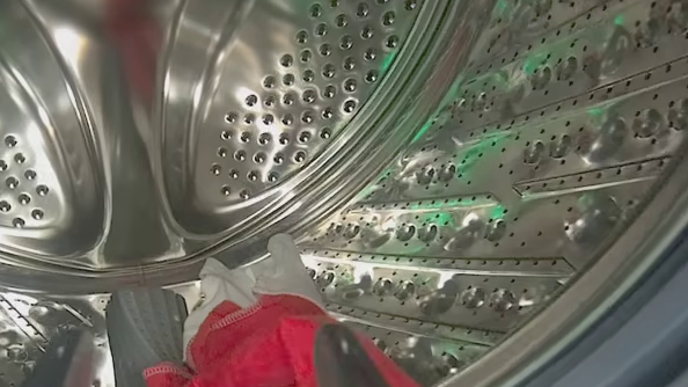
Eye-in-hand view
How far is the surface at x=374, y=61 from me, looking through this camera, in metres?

I'd estimate 0.467 metres.

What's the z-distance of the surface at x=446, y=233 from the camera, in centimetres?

It's 40.6 centimetres away.

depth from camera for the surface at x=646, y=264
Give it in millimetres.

Around 190 millimetres.

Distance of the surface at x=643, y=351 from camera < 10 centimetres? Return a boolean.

False

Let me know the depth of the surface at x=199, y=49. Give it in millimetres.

Its depth is about 403 millimetres.

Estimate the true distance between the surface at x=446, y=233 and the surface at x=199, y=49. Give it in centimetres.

About 20.9 centimetres apart.

